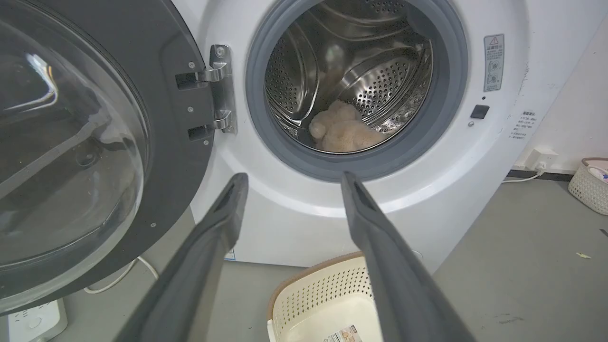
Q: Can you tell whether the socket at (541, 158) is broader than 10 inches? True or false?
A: false
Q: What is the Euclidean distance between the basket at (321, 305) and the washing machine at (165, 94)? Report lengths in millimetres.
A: approximately 548 millimetres
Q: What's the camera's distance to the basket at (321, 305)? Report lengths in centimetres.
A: approximately 55.3 centimetres
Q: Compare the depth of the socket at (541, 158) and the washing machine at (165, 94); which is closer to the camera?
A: the washing machine
